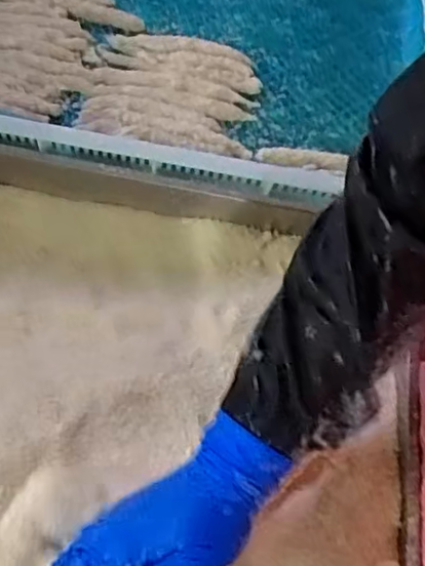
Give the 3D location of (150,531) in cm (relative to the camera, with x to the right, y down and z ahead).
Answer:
(-3.6, 14.3, 37.6)

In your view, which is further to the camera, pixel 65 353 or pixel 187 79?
pixel 187 79

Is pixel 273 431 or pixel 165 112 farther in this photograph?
pixel 165 112

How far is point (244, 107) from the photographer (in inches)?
23.78

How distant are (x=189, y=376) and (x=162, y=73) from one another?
28.3cm

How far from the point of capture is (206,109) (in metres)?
0.593

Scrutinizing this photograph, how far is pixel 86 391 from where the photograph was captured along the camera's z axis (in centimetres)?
50.6

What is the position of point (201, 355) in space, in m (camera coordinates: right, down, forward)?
(-0.010, 0.058, 0.524)

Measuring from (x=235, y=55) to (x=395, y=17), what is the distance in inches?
7.12

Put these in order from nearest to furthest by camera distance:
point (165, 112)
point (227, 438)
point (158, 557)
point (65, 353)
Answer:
point (158, 557) → point (227, 438) → point (65, 353) → point (165, 112)

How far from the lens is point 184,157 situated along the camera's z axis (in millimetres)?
535

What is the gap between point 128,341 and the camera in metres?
0.536

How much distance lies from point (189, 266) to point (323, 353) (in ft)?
0.720

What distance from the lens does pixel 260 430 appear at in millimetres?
392

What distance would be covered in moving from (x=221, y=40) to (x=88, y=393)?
369mm

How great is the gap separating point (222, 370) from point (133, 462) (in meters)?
0.098

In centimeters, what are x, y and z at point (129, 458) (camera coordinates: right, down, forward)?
(-6.4, 13.4, 49.6)

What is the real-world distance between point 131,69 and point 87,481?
36.7 cm

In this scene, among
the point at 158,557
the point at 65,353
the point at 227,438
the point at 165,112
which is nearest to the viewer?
the point at 158,557

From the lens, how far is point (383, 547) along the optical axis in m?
0.449

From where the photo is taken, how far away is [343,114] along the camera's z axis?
61.8 centimetres

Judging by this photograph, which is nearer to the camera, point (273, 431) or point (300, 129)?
point (273, 431)

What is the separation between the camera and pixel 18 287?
55.6cm
